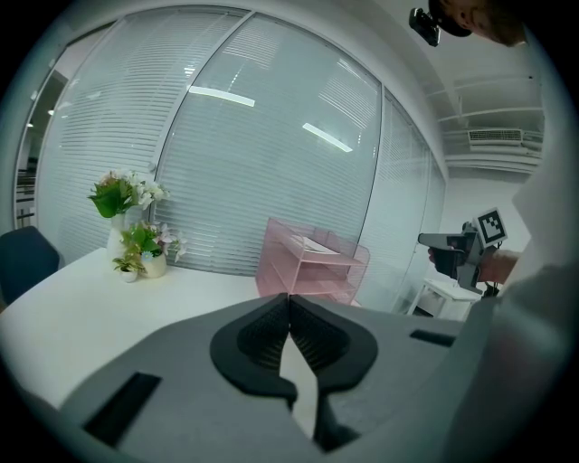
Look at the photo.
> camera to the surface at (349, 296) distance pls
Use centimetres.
40.4 cm or so.
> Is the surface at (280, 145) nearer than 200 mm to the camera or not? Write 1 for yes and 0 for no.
0
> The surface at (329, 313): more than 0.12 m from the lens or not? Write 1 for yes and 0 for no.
0
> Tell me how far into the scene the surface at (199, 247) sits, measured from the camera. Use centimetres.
I'd estimate 50.2 cm.
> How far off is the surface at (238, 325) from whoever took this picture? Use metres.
Maybe 0.059 m.
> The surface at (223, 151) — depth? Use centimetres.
Around 47.0 cm.
